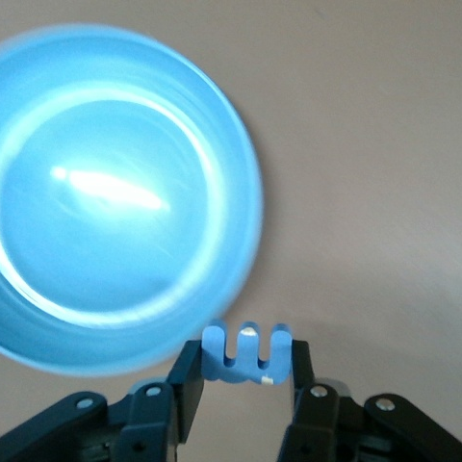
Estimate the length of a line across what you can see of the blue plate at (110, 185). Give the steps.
Physical size ≈ 20.1 cm
Opposite edges: (109, 27), (109, 373)
Size in the image = 373 - 27 = 346 px
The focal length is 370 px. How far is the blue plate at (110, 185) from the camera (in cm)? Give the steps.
Depth = focal length * physical size / size in the image = 370 * 20.1 / 346 = 21.5 cm
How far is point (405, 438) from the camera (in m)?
0.095
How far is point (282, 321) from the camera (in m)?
0.240
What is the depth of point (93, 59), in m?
0.224
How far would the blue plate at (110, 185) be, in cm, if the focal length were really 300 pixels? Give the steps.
Depth = focal length * physical size / size in the image = 300 * 20.1 / 346 = 17.4 cm
